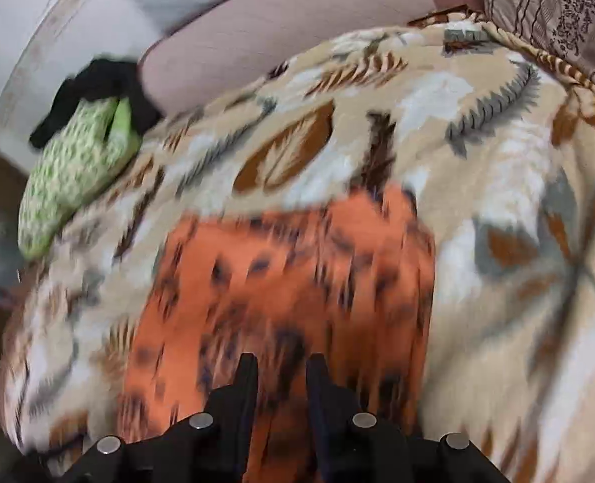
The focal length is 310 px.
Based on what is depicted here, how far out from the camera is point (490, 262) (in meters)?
0.194

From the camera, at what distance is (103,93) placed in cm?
60.7

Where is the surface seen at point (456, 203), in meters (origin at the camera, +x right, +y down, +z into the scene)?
(0.134, -0.035, 0.235)

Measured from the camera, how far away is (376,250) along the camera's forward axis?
0.653 feet

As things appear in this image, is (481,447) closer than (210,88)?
Yes

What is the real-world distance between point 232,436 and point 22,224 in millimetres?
926

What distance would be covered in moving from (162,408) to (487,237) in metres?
0.270

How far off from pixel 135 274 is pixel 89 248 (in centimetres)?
24.7

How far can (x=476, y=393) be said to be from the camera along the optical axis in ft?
0.491

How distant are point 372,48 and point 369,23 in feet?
0.217

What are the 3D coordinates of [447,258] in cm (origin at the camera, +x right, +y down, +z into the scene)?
(11.3, 1.0, 21.3)

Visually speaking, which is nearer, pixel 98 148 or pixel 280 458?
pixel 280 458

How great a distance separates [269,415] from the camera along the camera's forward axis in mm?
146

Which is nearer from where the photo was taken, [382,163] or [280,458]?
[280,458]

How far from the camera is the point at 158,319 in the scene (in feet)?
0.758

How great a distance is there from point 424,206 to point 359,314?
127 millimetres

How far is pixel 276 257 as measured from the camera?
0.228 metres

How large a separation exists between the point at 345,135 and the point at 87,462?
1.216ft

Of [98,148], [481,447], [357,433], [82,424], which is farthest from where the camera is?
[98,148]

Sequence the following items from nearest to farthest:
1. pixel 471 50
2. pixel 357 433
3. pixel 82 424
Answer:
pixel 357 433 < pixel 82 424 < pixel 471 50

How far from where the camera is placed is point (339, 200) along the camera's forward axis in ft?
0.829

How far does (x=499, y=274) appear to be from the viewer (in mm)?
184

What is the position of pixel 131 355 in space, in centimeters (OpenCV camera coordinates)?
(-14.2, 9.4, 22.2)
